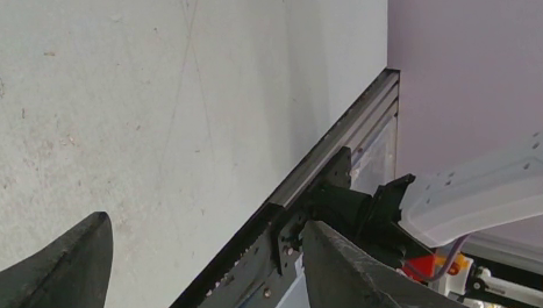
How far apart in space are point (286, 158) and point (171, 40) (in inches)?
9.21

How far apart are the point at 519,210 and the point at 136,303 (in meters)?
0.324

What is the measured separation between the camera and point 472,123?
2.694 feet

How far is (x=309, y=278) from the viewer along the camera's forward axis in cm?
14.0

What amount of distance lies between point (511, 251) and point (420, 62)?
385mm

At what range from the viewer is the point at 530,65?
738 millimetres

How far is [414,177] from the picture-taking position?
1.829 ft

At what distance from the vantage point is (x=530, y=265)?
3.010ft

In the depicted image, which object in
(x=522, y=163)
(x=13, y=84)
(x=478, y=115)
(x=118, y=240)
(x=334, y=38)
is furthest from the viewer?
(x=478, y=115)

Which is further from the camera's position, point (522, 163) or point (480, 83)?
point (480, 83)

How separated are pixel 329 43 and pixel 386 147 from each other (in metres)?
0.311

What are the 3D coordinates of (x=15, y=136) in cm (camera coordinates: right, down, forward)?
(-14.4, -1.0, 26.5)

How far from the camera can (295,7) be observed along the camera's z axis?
1.690 ft

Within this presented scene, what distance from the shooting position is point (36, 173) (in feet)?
0.925

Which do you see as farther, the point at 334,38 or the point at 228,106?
the point at 334,38

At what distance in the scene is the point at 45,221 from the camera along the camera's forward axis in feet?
0.962

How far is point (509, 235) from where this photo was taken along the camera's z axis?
932 millimetres

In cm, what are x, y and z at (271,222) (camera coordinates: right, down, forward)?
(-0.2, 7.5, 54.9)

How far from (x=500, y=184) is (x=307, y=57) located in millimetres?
233

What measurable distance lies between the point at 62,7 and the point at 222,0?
0.157m

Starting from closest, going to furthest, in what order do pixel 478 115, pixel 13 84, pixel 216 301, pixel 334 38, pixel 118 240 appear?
pixel 13 84 → pixel 118 240 → pixel 216 301 → pixel 334 38 → pixel 478 115

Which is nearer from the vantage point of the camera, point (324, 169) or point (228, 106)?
point (228, 106)

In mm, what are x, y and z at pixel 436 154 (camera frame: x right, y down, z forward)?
(274, 1, 881)
